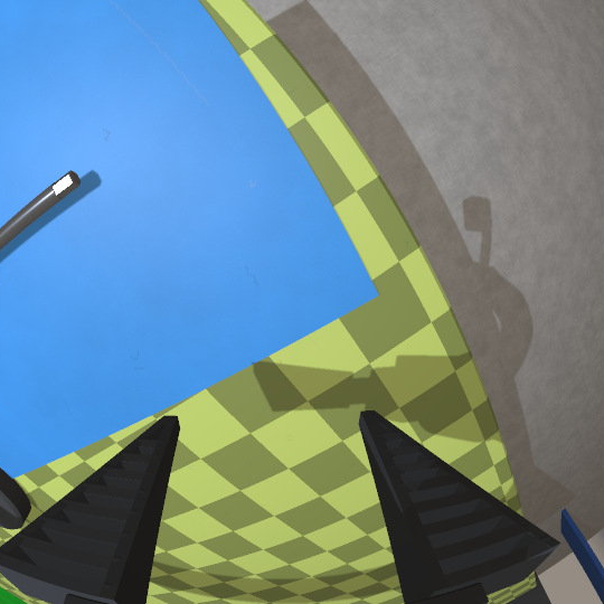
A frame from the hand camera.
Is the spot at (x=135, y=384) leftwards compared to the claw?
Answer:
Yep
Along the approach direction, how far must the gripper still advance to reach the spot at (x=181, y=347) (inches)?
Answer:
2.1
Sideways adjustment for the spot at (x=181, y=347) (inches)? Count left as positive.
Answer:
+1.6
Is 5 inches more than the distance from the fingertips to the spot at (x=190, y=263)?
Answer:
Yep
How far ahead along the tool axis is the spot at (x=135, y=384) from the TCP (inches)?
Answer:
2.1
